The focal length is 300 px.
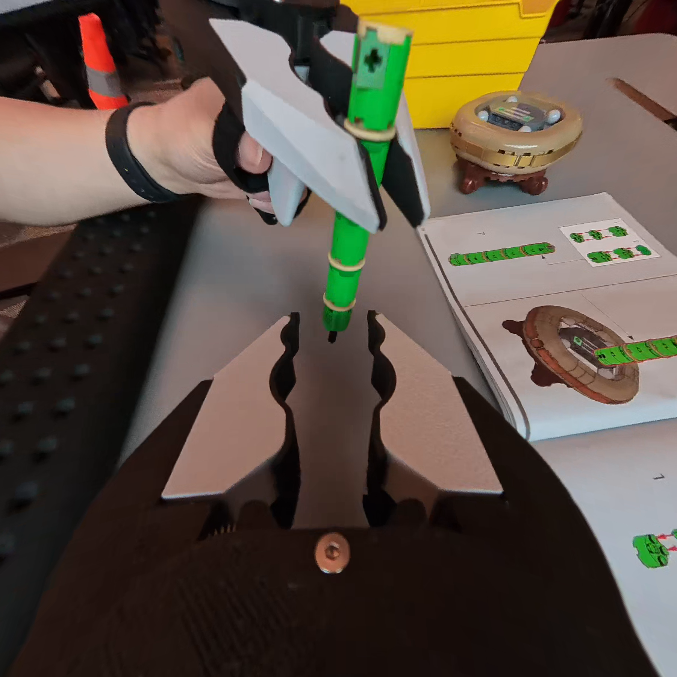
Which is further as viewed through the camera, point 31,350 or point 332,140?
point 31,350

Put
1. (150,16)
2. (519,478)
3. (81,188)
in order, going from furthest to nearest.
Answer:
(150,16)
(81,188)
(519,478)

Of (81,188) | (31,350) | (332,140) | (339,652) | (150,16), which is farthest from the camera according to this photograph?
(150,16)

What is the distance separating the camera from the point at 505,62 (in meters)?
0.301

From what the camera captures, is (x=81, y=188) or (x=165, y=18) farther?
(x=81, y=188)

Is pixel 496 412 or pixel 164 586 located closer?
pixel 164 586

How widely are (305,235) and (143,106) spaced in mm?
134

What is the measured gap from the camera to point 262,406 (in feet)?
0.275

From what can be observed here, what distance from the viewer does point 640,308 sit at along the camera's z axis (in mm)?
198

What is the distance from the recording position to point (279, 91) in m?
0.101

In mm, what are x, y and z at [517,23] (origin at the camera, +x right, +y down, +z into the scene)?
(161, -282, 276)

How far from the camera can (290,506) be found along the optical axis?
0.497ft

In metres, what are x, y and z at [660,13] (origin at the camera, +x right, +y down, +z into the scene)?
(2.111, -2.126, 2.015)

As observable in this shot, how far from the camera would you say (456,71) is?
30.8cm

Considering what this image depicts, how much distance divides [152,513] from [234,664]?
0.104ft

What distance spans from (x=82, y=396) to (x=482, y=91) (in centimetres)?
44.3

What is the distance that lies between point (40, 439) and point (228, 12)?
0.706ft

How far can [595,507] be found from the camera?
0.464 feet

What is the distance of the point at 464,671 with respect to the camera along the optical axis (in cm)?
3.8

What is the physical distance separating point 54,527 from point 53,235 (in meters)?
0.462

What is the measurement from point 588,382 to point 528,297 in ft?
0.230

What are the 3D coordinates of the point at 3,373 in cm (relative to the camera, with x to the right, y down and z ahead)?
(-19.9, 2.1, 17.9)

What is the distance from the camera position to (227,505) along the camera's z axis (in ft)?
0.205
